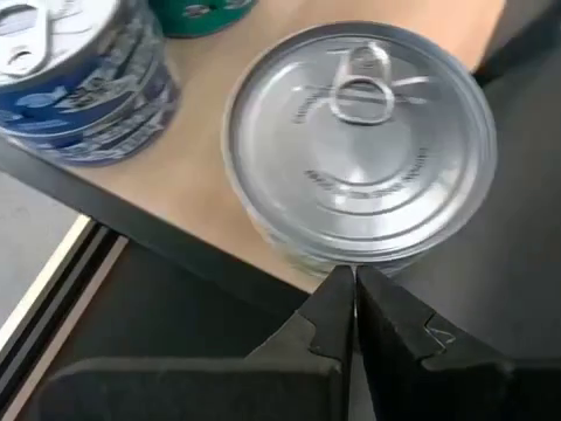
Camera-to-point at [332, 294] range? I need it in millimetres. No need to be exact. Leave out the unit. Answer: 83
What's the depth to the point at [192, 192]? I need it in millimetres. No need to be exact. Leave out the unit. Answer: 186
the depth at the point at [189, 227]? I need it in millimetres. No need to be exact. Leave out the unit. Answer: 181
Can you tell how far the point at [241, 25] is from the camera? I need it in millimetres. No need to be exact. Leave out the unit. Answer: 214
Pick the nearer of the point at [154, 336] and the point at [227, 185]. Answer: point at [227, 185]
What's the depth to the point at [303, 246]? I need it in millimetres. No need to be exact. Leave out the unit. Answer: 111
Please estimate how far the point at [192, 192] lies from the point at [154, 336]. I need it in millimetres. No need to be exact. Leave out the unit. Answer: 180
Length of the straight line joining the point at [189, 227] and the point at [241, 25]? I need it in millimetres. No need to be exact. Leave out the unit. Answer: 118
